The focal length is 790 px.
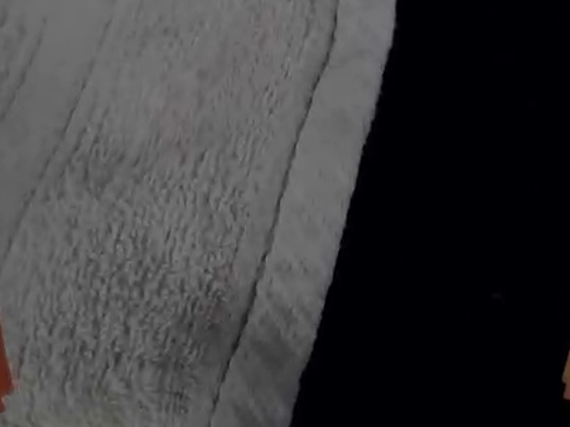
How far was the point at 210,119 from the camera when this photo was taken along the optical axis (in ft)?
0.538

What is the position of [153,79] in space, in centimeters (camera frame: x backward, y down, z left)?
(-16.9, -2.9, 2.9)

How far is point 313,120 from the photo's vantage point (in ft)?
0.527

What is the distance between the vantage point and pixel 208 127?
164 millimetres

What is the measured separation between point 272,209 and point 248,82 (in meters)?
0.029

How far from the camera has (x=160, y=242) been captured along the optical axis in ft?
0.520

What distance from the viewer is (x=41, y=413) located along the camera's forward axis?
0.153 meters

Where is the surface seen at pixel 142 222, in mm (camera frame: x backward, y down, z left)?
(-160, 2, 29)

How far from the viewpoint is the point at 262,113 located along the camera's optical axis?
0.534 ft

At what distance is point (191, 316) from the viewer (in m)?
0.154

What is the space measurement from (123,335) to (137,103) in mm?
51

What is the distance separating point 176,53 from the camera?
6.70 inches

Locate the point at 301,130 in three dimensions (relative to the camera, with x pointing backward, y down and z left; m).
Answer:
(-0.161, -0.017, -0.003)

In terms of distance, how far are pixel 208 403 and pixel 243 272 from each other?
27 mm

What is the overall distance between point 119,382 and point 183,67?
69 mm

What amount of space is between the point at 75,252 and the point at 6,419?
0.131 feet

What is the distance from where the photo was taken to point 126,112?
16.8 centimetres

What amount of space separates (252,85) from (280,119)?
0.033ft
